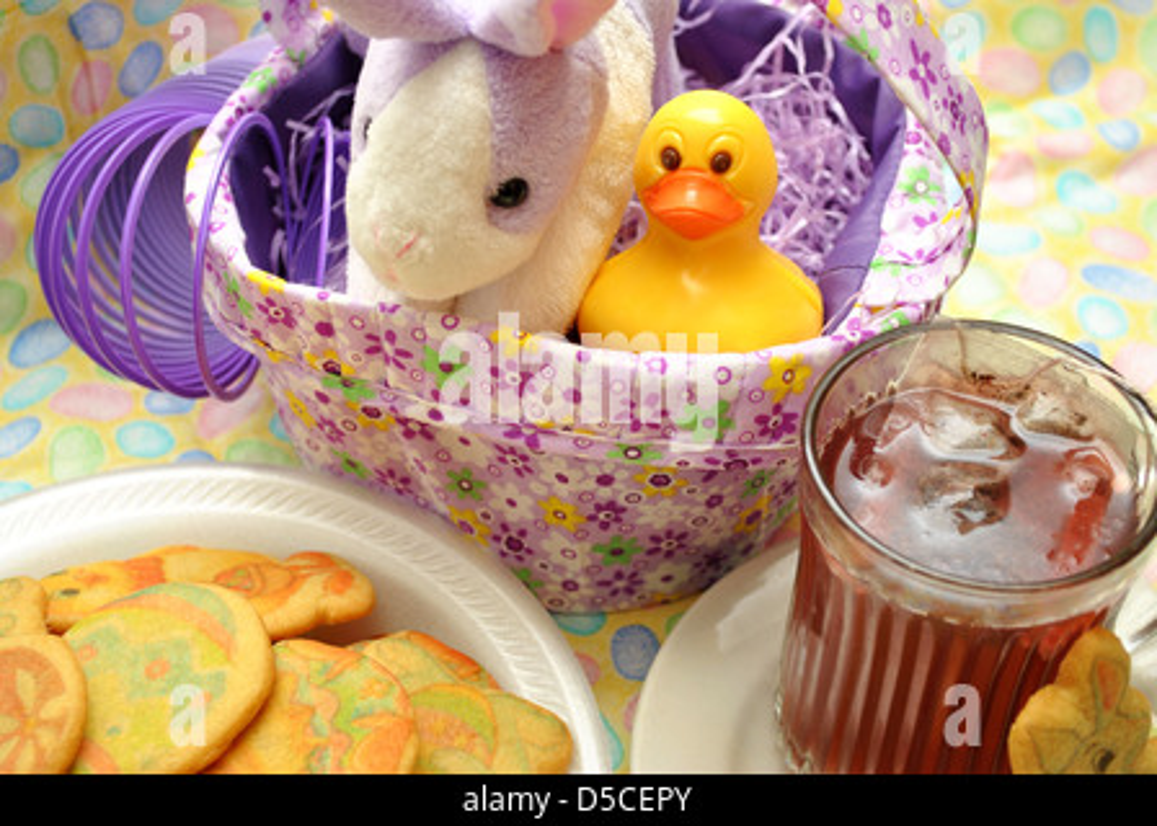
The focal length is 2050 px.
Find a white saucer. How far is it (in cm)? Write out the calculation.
Pixel: (719, 677)
Endpoints: (677, 773), (781, 545)
Span in the image = √((781 − 677)² + (773 − 545)²) = 251 px
Physical span ≈ 5.8 cm
Distance = focal length × physical span ÷ span in the image = 2050 × 5.8 ÷ 251 = 47.4 cm
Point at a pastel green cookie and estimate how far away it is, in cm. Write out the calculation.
Pixel: (169, 677)
Endpoints: (73, 770), (249, 605)
Span in the image = √((249 − 73)² + (770 − 605)²) = 241 px
Physical span ≈ 5.2 cm
Distance = focal length × physical span ÷ span in the image = 2050 × 5.2 ÷ 241 = 44.2 cm
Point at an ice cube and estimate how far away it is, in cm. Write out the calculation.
Pixel: (967, 427)
Endpoints: (923, 409), (1023, 447)
Span in the image = √((1023 − 923)² + (447 − 409)²) = 107 px
Physical span ≈ 2.3 cm
Distance = focal length × physical span ÷ span in the image = 2050 × 2.3 ÷ 107 = 44.1 cm
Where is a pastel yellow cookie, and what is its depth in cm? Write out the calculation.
Pixel: (228, 569)
Endpoints: (42, 582), (373, 589)
Span in the image = √((373 − 42)² + (589 − 582)²) = 331 px
Physical span ≈ 7.7 cm
Distance = focal length × physical span ÷ span in the image = 2050 × 7.7 ÷ 331 = 47.7 cm
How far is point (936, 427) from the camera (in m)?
0.429
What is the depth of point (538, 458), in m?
0.463
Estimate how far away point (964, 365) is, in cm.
43.9
